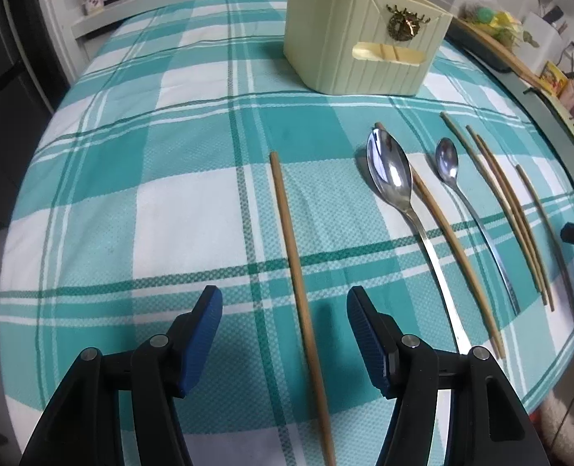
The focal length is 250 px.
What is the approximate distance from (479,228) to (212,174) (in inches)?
8.97

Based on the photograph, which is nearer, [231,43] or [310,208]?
[310,208]

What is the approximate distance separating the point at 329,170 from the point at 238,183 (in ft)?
0.227

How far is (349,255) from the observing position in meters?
0.159

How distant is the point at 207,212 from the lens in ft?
0.539

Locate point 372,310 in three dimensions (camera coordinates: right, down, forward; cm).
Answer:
(3.5, 3.2, 9.7)

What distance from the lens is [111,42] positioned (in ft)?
1.008

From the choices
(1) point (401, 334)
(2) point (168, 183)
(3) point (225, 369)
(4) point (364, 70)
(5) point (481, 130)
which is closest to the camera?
(1) point (401, 334)

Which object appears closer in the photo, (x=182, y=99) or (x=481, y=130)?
(x=182, y=99)

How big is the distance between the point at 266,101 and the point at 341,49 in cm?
8.8

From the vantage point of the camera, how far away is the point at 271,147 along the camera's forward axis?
0.633ft

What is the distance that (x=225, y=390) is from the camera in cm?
11.8

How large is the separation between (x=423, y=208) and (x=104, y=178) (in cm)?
26.2

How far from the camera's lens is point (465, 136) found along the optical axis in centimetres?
23.5

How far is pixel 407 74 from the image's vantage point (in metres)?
0.221

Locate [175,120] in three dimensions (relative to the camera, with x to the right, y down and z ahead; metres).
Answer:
(-0.102, -0.103, 0.202)

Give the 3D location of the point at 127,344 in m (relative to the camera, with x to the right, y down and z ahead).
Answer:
(-0.097, 0.069, 0.122)

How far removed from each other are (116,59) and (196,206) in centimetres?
34.9

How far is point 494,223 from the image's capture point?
0.184 m

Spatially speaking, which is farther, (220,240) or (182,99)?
(182,99)

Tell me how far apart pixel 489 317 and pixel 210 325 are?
0.194m

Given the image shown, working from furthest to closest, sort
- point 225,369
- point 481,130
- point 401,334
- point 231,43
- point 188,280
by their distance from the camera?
point 231,43 → point 481,130 → point 188,280 → point 225,369 → point 401,334

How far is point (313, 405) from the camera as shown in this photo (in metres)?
0.118
